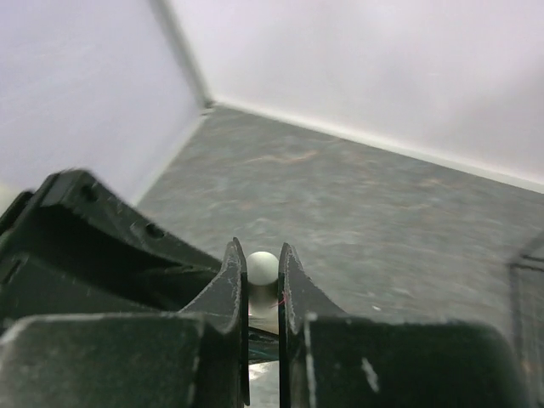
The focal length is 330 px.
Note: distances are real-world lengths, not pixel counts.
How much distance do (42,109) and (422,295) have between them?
79.4 cm

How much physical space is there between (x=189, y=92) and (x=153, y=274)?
0.90 meters

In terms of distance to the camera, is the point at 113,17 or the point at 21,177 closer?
the point at 21,177

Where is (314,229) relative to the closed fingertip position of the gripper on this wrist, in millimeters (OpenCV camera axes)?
(96, 33, 553)

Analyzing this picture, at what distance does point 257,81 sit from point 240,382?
0.85 m

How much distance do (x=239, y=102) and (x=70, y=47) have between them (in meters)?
0.43

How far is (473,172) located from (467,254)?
191mm

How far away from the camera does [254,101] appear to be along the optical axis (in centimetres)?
91.7

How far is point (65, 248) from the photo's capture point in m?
0.14

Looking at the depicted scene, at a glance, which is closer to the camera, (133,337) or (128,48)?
(133,337)

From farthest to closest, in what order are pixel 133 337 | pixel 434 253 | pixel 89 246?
pixel 434 253
pixel 89 246
pixel 133 337

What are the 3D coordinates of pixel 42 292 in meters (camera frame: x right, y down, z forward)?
(-0.077, 0.030, 0.111)

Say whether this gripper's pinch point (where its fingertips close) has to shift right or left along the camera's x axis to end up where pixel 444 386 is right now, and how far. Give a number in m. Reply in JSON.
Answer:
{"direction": "right", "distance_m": 0.018}

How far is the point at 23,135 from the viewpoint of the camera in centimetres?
62.1

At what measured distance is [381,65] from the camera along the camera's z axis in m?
0.64

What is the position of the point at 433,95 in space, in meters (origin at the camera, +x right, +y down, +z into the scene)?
(0.311, -0.208, 0.630)

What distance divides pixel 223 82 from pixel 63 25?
396mm

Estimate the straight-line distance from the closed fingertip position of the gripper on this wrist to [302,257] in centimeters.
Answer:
53.8

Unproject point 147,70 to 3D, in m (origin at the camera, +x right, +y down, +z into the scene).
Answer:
(-0.303, -0.331, 0.813)

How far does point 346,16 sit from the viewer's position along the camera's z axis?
59.3 cm

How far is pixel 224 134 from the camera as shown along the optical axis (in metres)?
0.90

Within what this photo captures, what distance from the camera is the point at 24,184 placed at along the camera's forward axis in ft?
2.14

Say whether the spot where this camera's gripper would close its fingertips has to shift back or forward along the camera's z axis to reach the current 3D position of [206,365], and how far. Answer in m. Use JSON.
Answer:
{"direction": "back", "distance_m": 0.108}

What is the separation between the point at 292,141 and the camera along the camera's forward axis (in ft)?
2.75

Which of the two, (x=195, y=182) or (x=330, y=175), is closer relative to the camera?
(x=330, y=175)

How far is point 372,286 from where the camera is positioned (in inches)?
24.38

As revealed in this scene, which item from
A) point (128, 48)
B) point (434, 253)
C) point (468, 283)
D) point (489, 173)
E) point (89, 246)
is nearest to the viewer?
point (89, 246)
